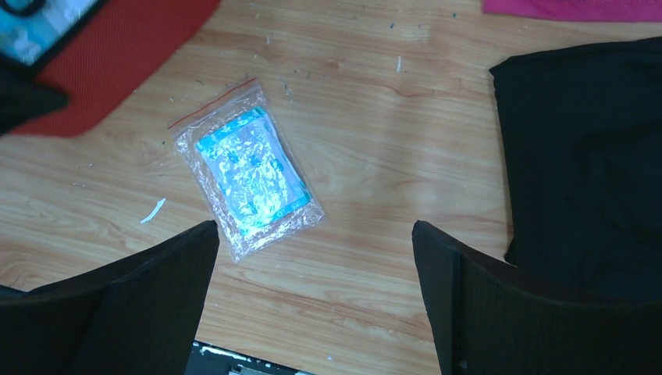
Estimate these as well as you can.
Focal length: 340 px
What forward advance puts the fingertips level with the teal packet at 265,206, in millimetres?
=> 85mm
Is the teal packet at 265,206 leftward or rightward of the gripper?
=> Left
